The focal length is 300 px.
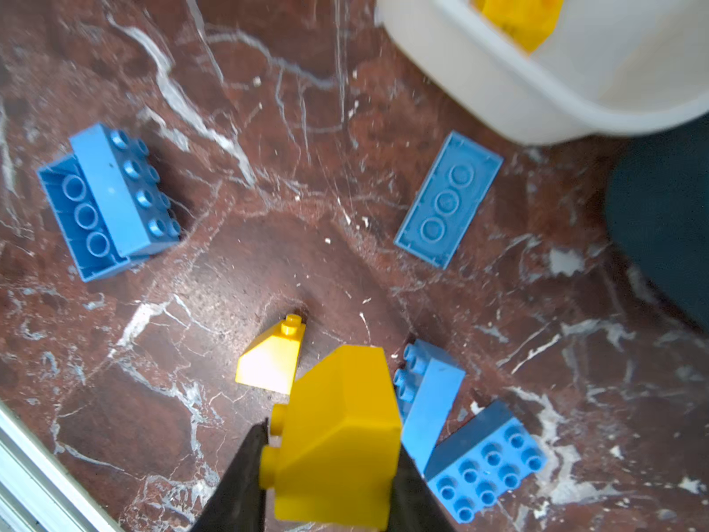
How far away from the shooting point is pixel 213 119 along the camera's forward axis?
0.571 ft

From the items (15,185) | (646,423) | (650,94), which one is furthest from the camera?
(646,423)

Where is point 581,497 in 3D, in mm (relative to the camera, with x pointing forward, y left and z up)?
(212, -144, -140)

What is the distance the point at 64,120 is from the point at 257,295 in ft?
0.523

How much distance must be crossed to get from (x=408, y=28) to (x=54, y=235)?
239mm

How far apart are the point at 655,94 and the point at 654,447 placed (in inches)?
7.75

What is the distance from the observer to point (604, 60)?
182 mm

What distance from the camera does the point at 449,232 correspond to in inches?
7.10

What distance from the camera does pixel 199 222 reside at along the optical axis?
179 mm

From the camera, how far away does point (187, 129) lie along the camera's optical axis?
0.173m

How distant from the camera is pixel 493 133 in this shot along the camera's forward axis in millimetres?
186

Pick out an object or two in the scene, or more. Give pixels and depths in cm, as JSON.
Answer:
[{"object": "floor", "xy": [226, 138], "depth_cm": 17.6}, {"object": "yellow wedge", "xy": [336, 415], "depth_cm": 6.9}]

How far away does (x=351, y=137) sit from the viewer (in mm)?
181

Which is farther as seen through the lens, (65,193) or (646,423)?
(646,423)

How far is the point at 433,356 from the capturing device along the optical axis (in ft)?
0.545

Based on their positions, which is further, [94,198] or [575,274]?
[575,274]

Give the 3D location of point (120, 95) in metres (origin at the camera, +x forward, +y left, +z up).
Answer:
(0.169, 0.144, 0.099)

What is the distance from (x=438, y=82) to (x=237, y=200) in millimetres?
130
